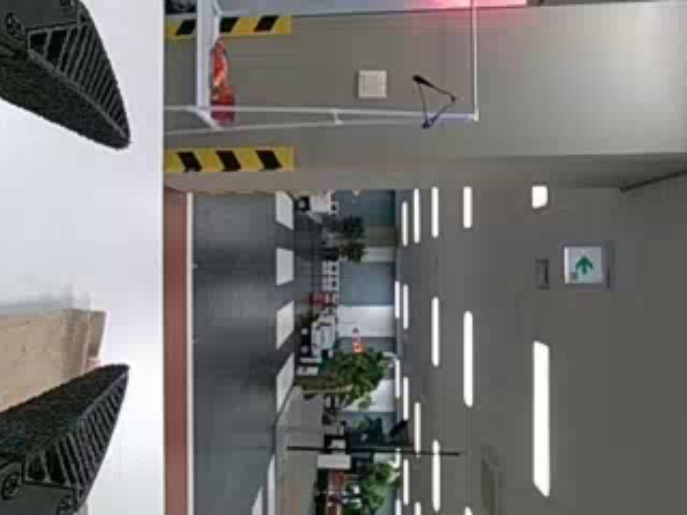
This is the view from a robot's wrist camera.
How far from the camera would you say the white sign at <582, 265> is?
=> I'd say 3002 mm.
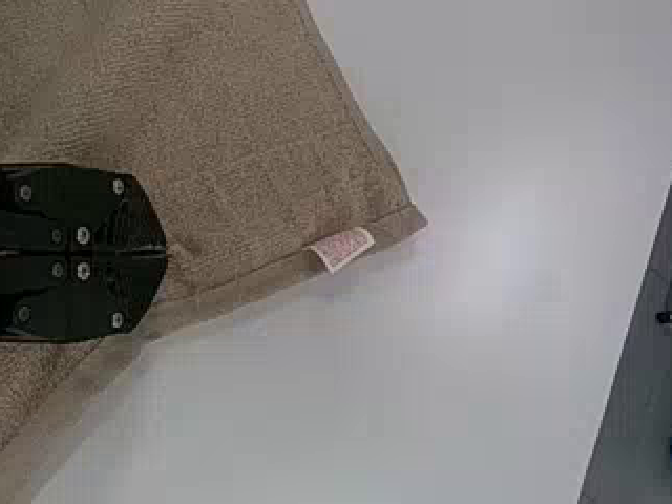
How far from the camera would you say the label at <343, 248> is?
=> I'd say 234 mm.
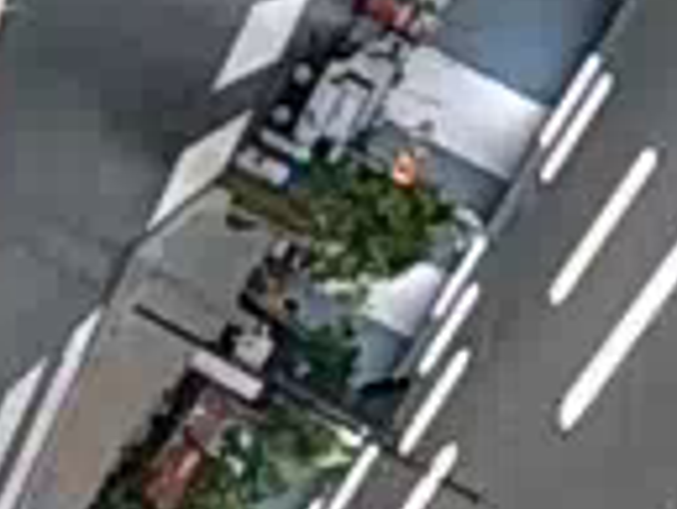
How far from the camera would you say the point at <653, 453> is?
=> I'd say 5098 mm.
